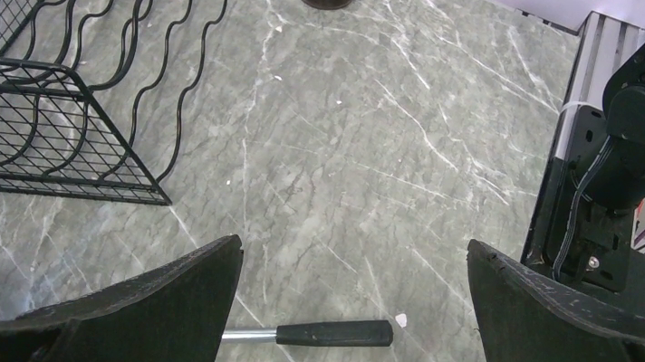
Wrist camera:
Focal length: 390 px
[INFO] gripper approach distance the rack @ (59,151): 15 cm
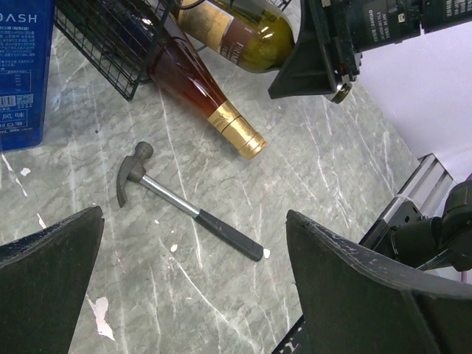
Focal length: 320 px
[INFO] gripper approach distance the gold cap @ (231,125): 17 cm
